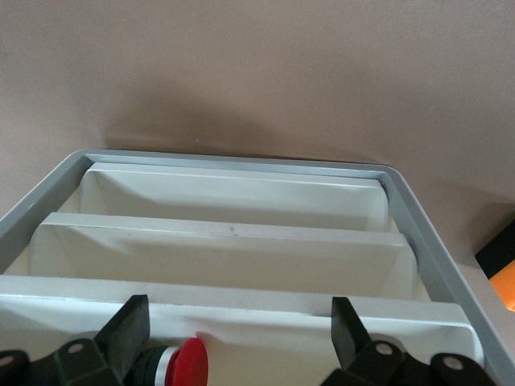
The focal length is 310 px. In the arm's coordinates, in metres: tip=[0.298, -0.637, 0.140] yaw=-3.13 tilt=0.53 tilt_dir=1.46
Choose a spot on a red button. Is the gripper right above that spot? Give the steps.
Red button: at (191, 366)
Going straight down, the gripper lands at: (240, 314)
Error right in the picture: about -0.022 m
Error up in the picture: about -0.007 m
Picture right, in the arm's axes = (cos(yaw), sin(yaw)) = (cos(-3.13), sin(-3.13)) = (-1.000, -0.012)
Picture up, in the arm's axes = (-sin(yaw), cos(yaw)) = (0.012, -1.000)
Move = error right * picture right + error up * picture up = -0.022 * (-1.000, -0.012) + (-0.007) * (0.012, -1.000) = (0.022, 0.007) m
New position = tip + move = (0.298, -0.637) + (0.022, 0.007) = (0.320, -0.630) m
Length of the move = sqrt(0.022^2 + 0.007^2) = 0.023 m
Lined up (within 0.02 m)? 0.023 >= 0.02, so no
